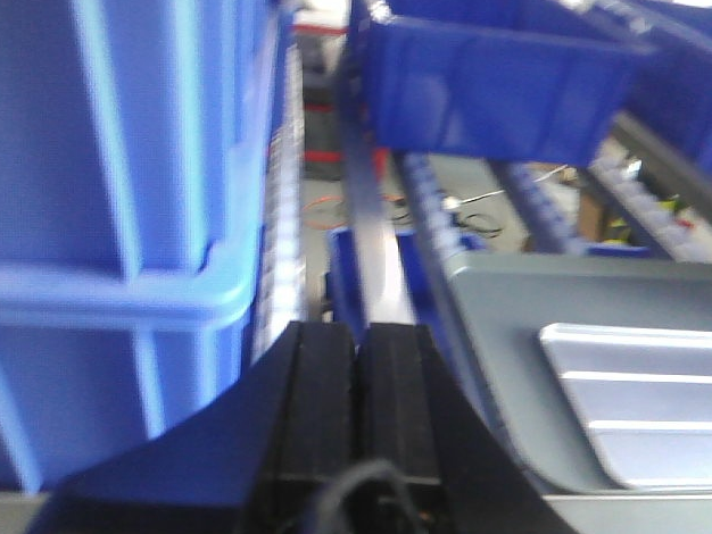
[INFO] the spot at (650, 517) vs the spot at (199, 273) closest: The spot at (199, 273).
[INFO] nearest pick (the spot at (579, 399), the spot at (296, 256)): The spot at (579, 399).
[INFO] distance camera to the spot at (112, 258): 225 mm.
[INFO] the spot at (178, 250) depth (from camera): 230 mm.
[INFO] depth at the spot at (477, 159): 767 mm.
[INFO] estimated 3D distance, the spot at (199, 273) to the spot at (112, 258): 35 mm.
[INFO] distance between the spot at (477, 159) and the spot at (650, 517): 511 mm.
